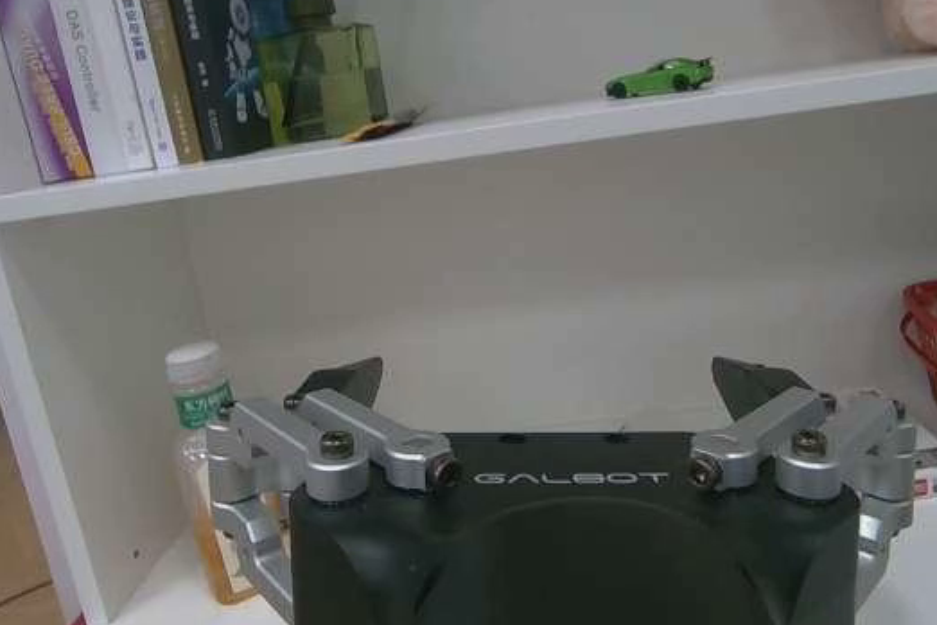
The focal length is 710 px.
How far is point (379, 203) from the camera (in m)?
0.721
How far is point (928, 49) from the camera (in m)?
0.555
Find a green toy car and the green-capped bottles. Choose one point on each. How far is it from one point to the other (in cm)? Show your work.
Green toy car: pixel (663, 79), depth ≈ 52.4 cm
Green-capped bottles: pixel (201, 401), depth ≈ 54.1 cm
Offset in the image plane ≈ 42.8 cm
Depth offset = 54.1 - 52.4 = 1.7 cm
Total distance = √(offset in the image plane² + depth offset²) = √(42.8² + 1.7²) = 42.8 cm
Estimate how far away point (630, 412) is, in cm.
75.2
